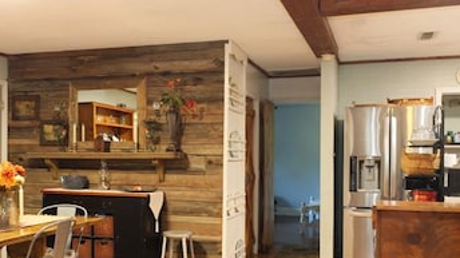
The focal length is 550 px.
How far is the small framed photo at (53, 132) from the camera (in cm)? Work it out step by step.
Edges: (39, 133), (68, 133)
Real size ≈ 31.4 cm
Size in pixels = 68 - 39 = 29 px
Depth = focal length · real size / size in pixels = 550 · 31.4 / 29 = 595.5 cm
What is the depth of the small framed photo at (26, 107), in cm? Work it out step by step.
Edges: (10, 107), (39, 107)
Real size ≈ 32.7 cm
Size in pixels = 39 - 10 = 29 px
Depth = focal length · real size / size in pixels = 550 · 32.7 / 29 = 620.2 cm
